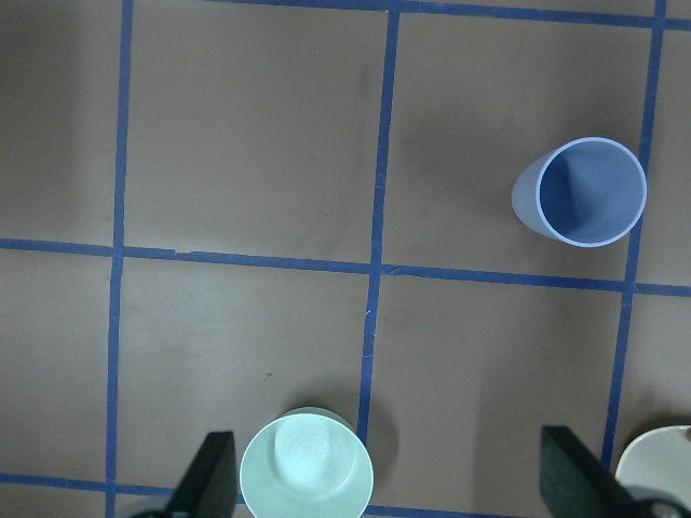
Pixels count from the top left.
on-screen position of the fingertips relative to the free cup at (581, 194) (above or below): Below
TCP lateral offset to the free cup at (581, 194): 19.2 centimeters to the right
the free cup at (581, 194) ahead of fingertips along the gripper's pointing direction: 29.1 centimeters
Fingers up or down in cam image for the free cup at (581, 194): Up
